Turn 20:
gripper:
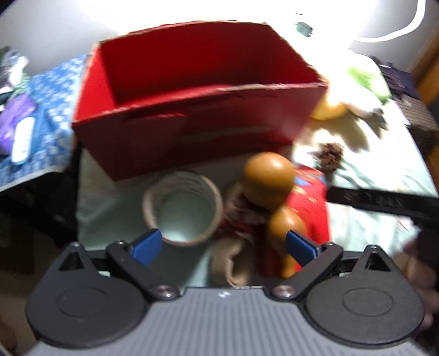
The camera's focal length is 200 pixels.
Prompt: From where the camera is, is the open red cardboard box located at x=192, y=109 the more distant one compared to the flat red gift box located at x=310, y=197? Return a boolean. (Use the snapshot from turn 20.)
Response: false

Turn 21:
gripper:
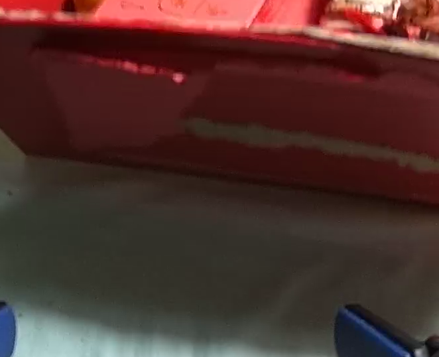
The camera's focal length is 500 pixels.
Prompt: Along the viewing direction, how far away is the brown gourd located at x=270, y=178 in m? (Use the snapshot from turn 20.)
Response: 0.175

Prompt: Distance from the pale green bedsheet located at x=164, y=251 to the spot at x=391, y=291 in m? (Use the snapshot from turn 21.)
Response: 0.114

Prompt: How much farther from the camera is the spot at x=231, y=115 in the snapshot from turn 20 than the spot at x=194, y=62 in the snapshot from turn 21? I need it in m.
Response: 0.061

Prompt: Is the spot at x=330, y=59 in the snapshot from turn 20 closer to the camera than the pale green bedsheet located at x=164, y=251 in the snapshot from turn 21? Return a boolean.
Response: false

